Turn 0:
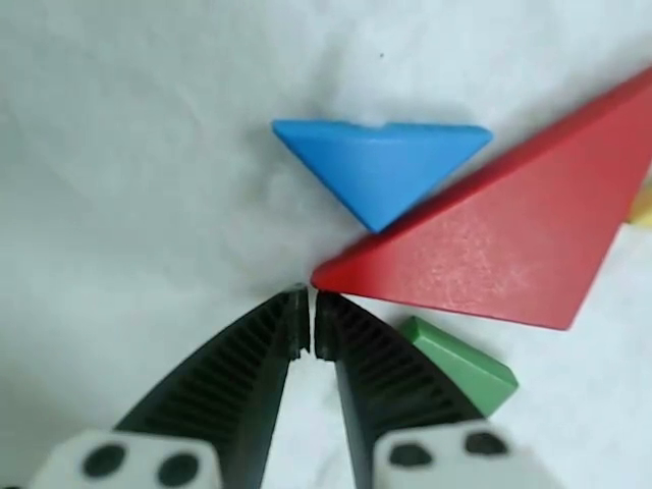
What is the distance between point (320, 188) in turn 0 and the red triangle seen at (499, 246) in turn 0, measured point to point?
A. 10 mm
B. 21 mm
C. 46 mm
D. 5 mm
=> C
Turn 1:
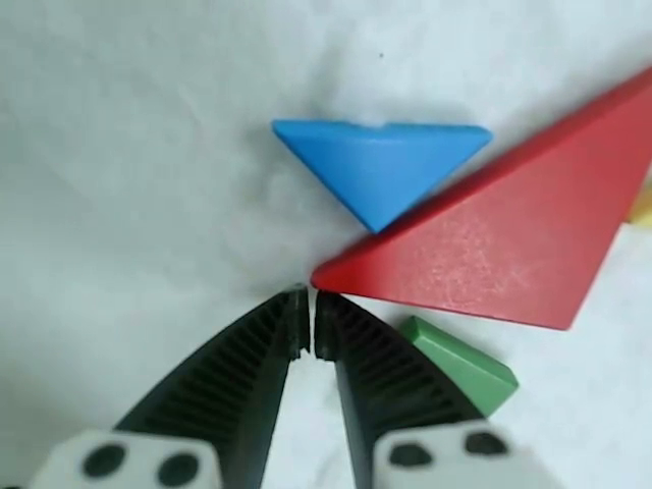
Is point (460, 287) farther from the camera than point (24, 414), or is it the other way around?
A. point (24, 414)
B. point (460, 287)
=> A
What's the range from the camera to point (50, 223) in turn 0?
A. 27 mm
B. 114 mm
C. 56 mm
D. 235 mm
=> B
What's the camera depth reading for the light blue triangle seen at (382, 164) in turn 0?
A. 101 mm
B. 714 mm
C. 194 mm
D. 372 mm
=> A
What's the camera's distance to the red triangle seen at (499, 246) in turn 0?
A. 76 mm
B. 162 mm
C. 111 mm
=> C
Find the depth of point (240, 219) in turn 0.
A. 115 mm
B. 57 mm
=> A
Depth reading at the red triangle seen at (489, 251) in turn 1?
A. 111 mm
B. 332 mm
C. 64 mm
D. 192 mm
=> A
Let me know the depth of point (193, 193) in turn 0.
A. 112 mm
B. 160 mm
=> A
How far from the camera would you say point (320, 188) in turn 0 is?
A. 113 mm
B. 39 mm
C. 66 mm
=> A
